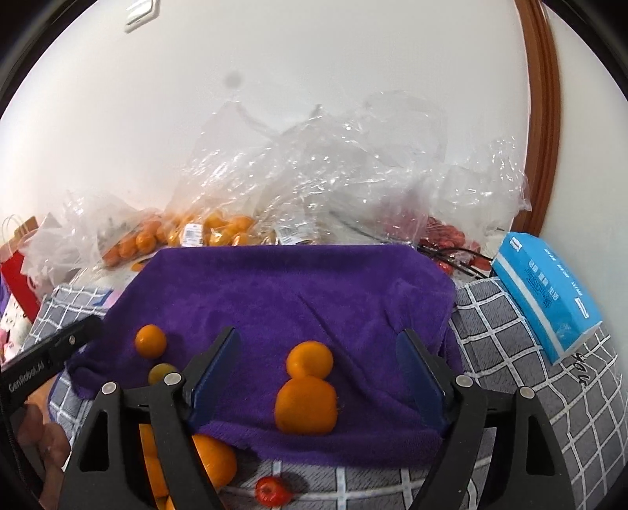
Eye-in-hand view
Check if the spot at 490,293 is closer to camera than the spot at 226,442. Return a boolean.
Answer:
False
Depth to the spot at 135,332, please. A rough figure will do. Reply in plain English.
Answer:
About 20cm.
the spot at 325,316 further from lens than the spot at 339,82
Return a boolean.
Answer:
False
Is distance camera to the spot at 217,413 smaller than 30cm? Return a boolean.
Answer:
True
How far off is the spot at 213,283 from whoever took this picture? A rough figure will do. Reply in plain English.
Answer:
Roughly 27cm.
Kindly provide the distance between the spot at 325,316 and the spot at 490,293. A rough figure will do. Reply in plain English.
Answer:
Looks like 19cm.
The spot at 339,82 and the spot at 226,442: distance? A rough figure will do. Reply in plain English.
Answer:
Around 45cm, point to point.
